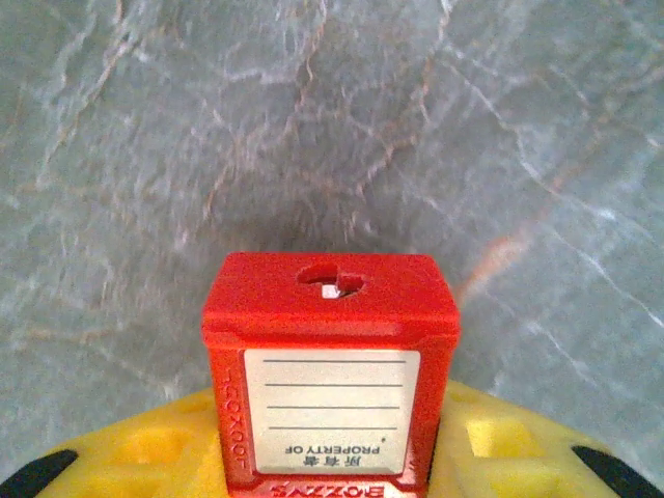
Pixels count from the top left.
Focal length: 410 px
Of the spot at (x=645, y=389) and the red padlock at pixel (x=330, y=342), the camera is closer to the red padlock at pixel (x=330, y=342).
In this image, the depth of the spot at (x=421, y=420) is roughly seven centimetres.
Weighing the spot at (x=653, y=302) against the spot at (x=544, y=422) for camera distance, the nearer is the spot at (x=544, y=422).
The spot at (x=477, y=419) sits seven centimetres from the camera.
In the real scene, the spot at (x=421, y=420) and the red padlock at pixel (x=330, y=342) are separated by two centimetres, point to point.
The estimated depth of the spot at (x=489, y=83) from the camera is eight centimetres.
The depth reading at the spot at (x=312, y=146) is eight centimetres.
